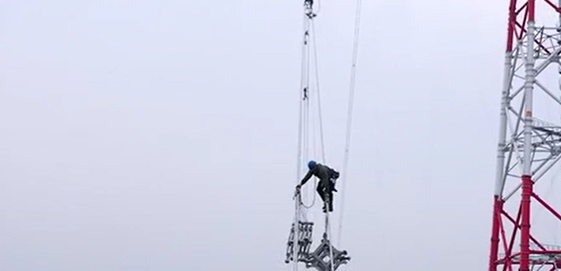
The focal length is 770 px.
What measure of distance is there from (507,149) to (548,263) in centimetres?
442

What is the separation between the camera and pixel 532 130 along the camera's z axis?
2593 cm

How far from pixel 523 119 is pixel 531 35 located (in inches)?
118

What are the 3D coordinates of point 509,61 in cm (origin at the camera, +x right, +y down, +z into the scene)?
(855, -277, 2847)

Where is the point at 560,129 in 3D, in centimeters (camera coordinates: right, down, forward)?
(959, -21, 2600)

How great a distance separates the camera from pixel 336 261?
1952 cm

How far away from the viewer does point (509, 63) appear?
28.5 m

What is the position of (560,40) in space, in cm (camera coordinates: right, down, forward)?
(1033, -351, 2805)

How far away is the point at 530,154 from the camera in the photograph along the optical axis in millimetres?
25333

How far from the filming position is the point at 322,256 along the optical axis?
19.5 metres

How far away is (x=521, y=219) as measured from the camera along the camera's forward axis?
2487 centimetres

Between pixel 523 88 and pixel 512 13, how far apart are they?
3.72 metres

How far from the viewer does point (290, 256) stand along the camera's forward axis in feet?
64.5

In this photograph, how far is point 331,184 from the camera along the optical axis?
20.1 meters

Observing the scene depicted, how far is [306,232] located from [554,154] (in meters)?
11.4

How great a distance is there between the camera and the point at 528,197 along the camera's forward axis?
2478cm
